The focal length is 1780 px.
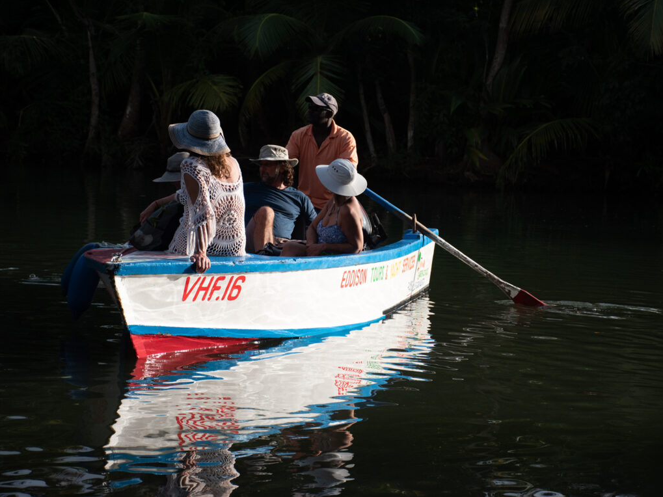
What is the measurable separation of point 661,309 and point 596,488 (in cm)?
838

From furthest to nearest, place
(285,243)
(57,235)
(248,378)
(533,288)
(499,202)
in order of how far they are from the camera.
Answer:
(499,202) > (57,235) > (533,288) > (285,243) > (248,378)

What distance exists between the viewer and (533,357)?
40.3 ft

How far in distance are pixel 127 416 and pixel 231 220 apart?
292 centimetres

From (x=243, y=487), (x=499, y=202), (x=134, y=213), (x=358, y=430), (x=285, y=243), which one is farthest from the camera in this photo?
(x=499, y=202)

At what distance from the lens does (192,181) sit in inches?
435

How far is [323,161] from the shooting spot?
15602 mm

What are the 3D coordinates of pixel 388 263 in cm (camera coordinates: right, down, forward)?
(46, 12, 1449)

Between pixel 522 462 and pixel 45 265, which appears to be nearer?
pixel 522 462

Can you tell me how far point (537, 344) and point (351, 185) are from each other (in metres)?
1.80

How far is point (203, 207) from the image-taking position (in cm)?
1110

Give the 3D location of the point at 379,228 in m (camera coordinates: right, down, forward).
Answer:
(0.42, -0.18, 15.45)

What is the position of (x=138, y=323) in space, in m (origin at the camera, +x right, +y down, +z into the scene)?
(-1.18, 0.46, 10.93)

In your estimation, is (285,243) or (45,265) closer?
(285,243)

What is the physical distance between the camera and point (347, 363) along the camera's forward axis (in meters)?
11.6

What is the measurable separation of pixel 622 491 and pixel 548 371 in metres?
3.99

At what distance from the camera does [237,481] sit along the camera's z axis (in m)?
7.46

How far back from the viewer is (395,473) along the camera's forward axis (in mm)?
7773

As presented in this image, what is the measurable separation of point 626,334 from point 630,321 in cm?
99

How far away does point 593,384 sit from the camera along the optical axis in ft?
36.0

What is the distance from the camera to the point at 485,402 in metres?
10.0

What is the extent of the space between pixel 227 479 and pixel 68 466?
2.39 ft

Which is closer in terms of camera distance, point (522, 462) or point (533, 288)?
point (522, 462)
